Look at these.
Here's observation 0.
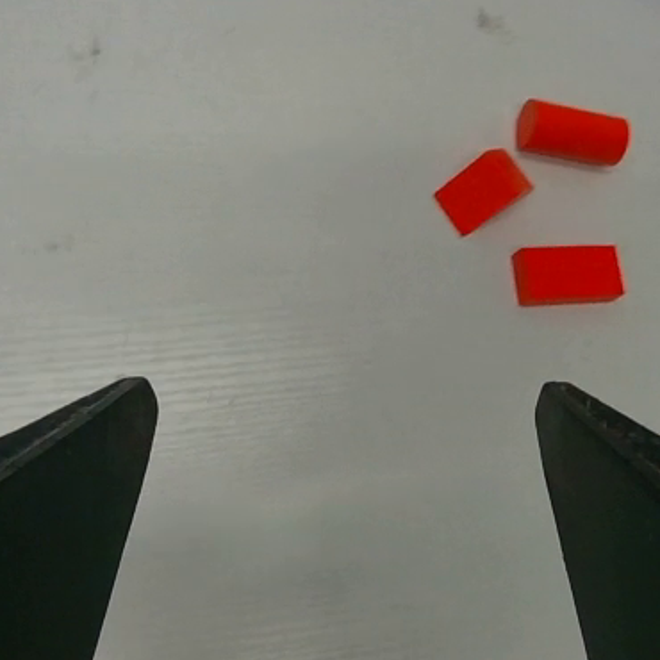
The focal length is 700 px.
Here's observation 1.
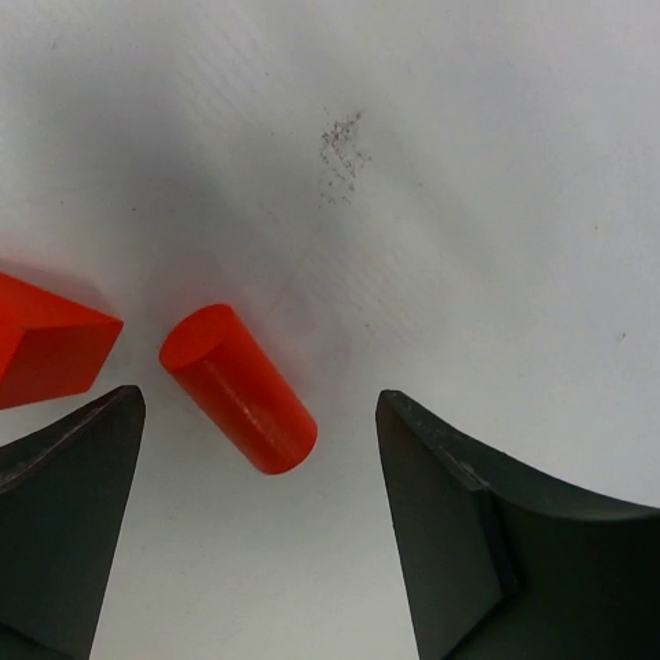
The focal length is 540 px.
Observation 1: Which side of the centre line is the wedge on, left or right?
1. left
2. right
1. left
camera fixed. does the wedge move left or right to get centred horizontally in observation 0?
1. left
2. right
1. left
